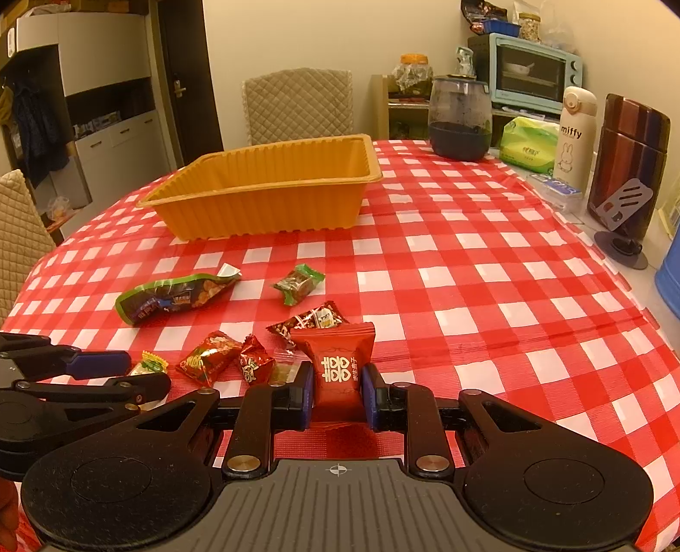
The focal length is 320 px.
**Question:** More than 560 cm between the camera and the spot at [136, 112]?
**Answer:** No.

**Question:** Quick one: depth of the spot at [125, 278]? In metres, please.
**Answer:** I'd estimate 0.316 m.

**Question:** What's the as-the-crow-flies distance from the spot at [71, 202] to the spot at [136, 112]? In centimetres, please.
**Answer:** Just about 119.0 cm.

